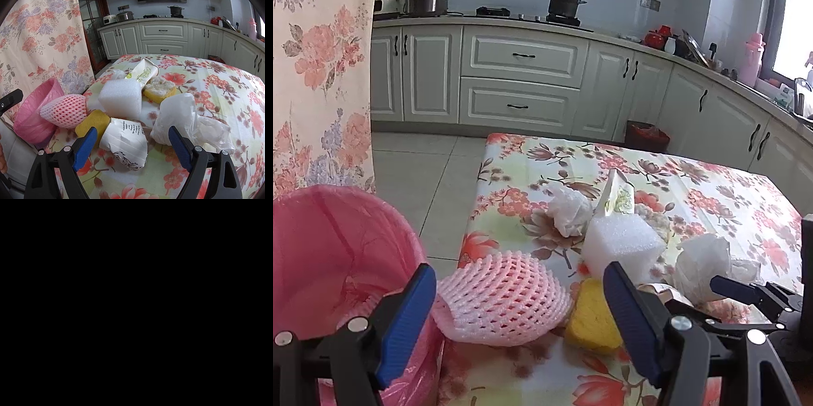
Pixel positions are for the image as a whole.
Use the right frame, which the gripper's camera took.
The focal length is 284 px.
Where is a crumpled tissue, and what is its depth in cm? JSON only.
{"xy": [570, 211], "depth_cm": 32.3}
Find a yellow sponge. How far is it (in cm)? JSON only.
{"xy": [590, 317], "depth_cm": 22.3}
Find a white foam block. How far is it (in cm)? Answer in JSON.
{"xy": [622, 243], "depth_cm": 25.5}
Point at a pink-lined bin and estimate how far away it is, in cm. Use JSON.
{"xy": [305, 271], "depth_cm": 26.8}
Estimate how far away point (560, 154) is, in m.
0.509
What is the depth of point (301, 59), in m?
0.300
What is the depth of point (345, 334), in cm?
6.6
